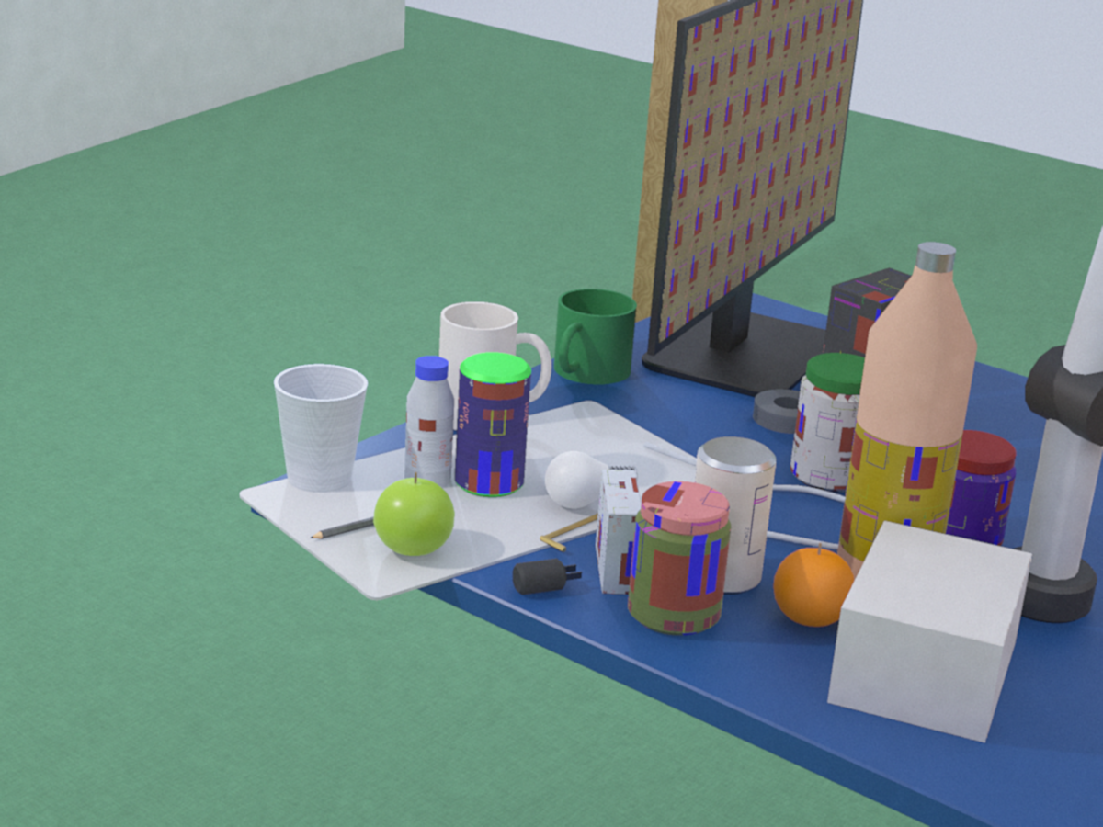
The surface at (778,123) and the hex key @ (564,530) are 2 ft apart.
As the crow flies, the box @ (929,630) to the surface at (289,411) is 2 ft.
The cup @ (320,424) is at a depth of 5 ft.
